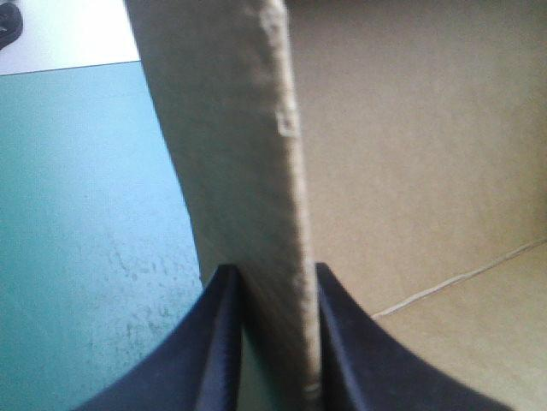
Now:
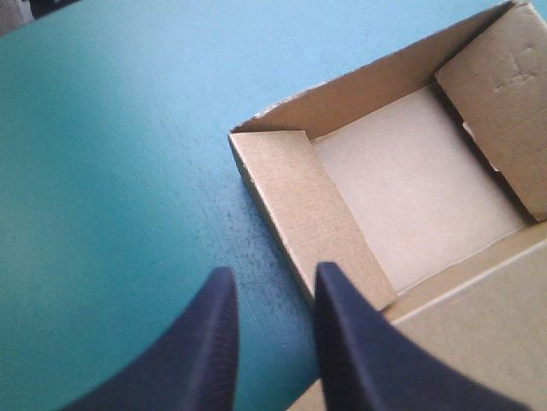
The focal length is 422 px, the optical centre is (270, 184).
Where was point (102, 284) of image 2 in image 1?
out of view
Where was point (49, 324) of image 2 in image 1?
out of view
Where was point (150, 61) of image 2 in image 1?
[38, 153]
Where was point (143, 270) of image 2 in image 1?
out of view
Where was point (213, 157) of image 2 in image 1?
[76, 273]
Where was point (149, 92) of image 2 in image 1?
[24, 185]
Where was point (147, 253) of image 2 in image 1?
out of view
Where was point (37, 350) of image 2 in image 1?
out of view
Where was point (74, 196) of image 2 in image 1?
out of view
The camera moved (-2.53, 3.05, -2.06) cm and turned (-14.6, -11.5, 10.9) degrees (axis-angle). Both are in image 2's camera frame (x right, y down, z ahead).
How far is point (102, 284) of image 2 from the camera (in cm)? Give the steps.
Same point in image 1: out of view, so can't triangulate
Depth by eye ~ 41.3 cm
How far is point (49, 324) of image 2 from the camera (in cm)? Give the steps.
Same point in image 1: out of view, so can't triangulate
Depth by eye ~ 40.3 cm
